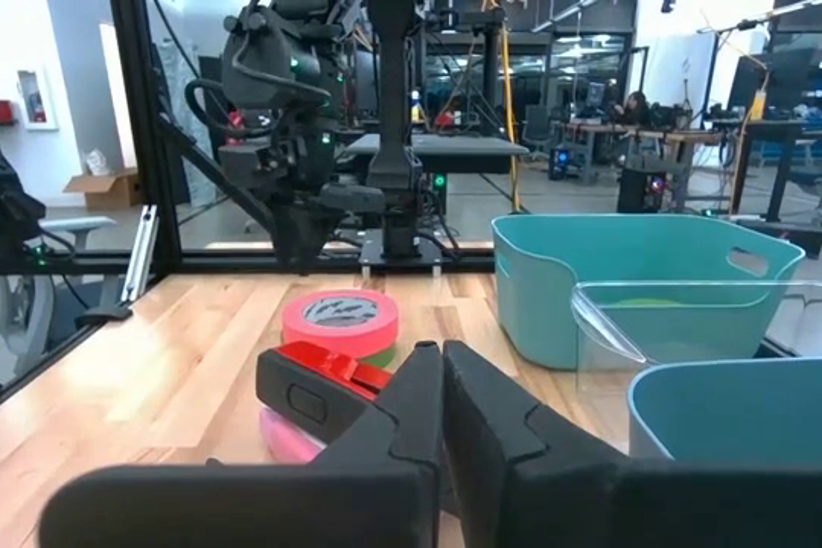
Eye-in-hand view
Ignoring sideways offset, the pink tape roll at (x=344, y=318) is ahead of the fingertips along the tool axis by 35.1 cm.
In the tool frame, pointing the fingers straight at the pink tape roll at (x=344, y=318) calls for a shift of 6.4 cm to the left and 15.6 cm down.
